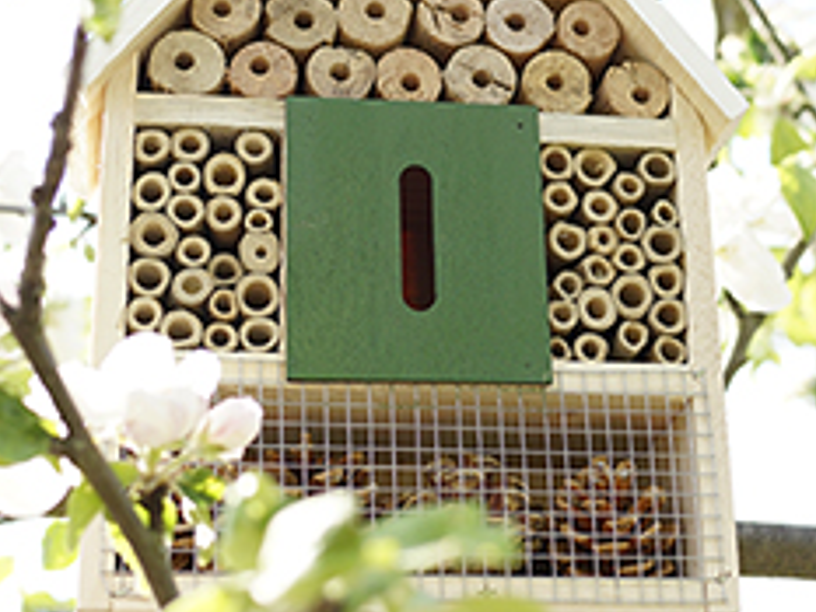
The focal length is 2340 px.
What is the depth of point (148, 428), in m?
0.597
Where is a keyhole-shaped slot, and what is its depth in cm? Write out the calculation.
Location: (418, 239)
Edges: (415, 166), (422, 309)
Apparent span = √((422 - 415)² + (309 - 166)²) = 143 px
Actual span ≈ 5.6 cm
Depth = focal length · actual span / apparent span = 2340 · 5.6 / 143 = 91.6 cm
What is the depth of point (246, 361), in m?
0.806
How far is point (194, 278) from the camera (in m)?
0.821
